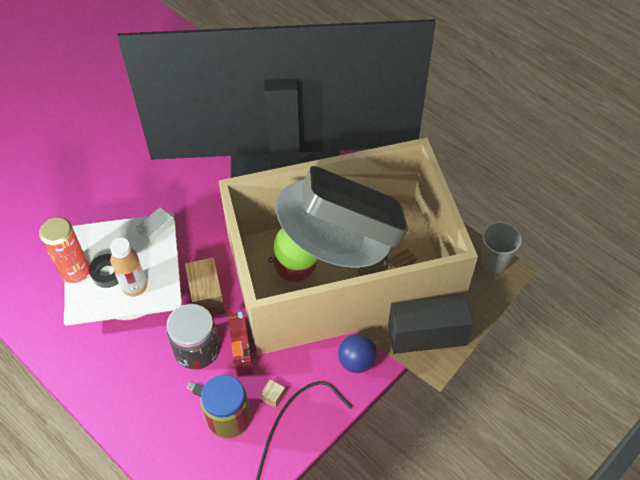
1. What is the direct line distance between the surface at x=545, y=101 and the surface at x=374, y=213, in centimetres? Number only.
133
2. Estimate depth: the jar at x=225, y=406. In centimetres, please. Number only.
133
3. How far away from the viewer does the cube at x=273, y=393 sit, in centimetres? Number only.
142
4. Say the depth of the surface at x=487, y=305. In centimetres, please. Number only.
154
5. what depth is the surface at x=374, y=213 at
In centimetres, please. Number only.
148
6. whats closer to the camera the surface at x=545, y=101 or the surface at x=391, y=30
surface at x=391, y=30
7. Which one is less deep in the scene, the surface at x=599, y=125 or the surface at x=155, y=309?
surface at x=155, y=309
